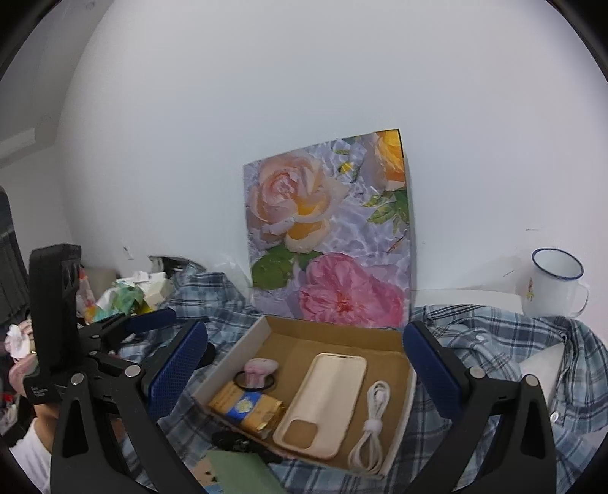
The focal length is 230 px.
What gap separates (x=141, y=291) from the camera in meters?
0.494

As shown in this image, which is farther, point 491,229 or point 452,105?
point 491,229

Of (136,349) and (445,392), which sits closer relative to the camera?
(445,392)

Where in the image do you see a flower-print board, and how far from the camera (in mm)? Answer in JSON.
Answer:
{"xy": [331, 236], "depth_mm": 361}

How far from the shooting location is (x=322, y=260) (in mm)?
375

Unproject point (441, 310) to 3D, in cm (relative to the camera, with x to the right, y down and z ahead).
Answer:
(20.9, 8.5, 30.2)

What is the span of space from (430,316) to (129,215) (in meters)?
1.058

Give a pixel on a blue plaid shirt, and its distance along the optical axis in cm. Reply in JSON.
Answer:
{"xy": [494, 342], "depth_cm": 19.9}

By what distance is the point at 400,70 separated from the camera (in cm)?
27.8

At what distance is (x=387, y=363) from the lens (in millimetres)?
269

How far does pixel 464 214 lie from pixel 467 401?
37.9 cm

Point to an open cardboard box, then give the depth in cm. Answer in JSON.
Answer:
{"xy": [243, 342], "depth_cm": 32.5}

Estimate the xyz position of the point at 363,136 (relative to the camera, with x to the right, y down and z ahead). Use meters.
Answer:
(0.090, -0.175, 0.310)

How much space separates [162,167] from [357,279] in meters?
0.635

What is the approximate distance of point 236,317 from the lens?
408mm

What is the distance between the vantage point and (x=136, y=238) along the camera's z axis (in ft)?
2.623

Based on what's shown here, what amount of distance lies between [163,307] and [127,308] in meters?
0.139

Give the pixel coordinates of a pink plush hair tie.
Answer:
(258,371)

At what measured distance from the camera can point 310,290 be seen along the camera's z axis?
0.394 meters

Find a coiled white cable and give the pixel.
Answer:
[371, 426]

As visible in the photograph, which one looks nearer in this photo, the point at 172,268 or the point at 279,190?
the point at 279,190

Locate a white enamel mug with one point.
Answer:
[555,283]

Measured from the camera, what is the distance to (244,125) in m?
0.430
